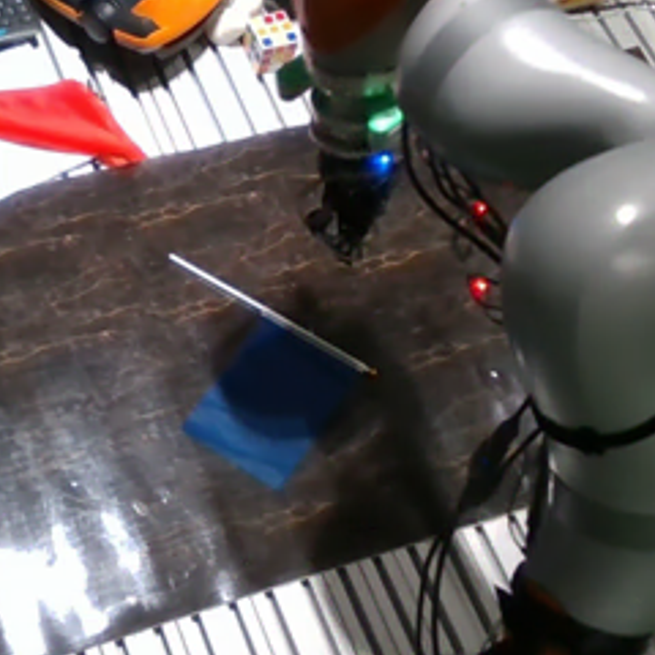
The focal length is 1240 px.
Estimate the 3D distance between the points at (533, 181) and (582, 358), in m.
0.179
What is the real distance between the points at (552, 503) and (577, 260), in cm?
24.0
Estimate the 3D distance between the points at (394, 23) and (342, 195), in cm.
22.2
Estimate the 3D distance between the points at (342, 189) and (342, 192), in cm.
1.2
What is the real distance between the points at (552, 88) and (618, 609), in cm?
37.9
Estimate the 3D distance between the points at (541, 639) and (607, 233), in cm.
34.2
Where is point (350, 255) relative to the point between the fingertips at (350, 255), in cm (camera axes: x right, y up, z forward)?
-0.3, -0.3, -2.3
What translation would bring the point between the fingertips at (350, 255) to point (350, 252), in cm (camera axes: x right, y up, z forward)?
-0.4, 0.0, -2.6
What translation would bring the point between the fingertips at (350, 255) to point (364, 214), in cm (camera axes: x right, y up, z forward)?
0.6, 3.7, -5.2
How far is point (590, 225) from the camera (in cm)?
76.7
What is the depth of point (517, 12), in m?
0.892
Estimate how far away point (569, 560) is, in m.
0.924
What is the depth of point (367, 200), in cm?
128.0
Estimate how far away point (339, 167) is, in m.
1.209
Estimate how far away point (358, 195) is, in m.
1.257
